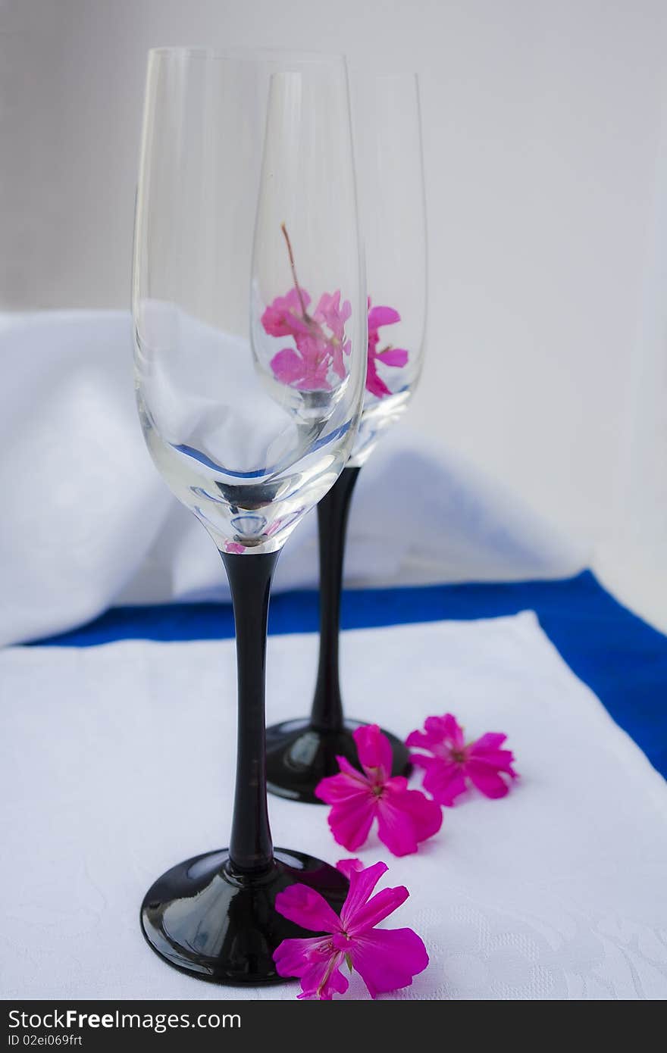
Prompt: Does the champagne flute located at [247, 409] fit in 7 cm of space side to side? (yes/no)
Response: Yes

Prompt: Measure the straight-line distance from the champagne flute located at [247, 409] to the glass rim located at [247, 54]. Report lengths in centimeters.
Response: 8.4 cm

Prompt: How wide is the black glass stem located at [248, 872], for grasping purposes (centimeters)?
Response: 4.8 cm

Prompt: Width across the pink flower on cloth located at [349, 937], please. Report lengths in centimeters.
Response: 3.6 cm

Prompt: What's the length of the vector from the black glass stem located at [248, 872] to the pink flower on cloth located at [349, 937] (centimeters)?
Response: 3.8 cm

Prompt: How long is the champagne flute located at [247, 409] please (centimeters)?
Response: 22.5 cm

